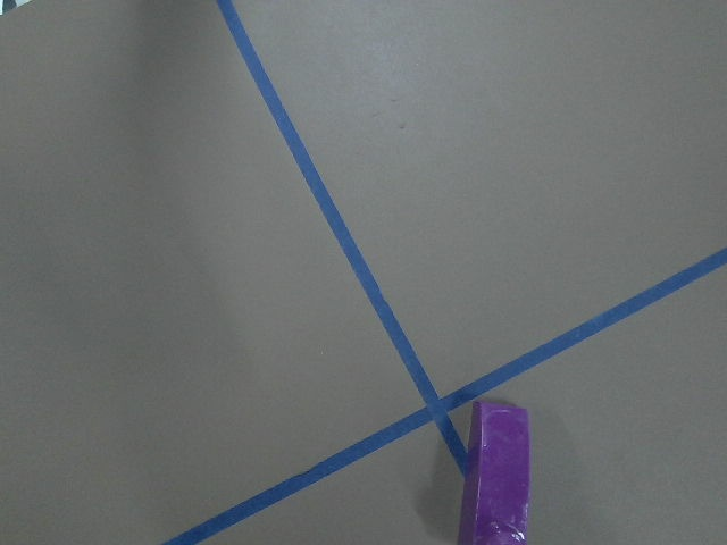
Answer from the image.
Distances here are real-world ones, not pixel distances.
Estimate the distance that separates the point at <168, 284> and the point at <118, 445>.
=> roughly 11.1 centimeters
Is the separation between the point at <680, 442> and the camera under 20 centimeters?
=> no
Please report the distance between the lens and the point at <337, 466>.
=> roughly 34.5 centimeters
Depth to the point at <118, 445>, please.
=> roughly 34.8 centimeters
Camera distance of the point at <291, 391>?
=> roughly 35.2 centimeters
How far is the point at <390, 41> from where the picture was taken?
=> roughly 38.7 centimeters
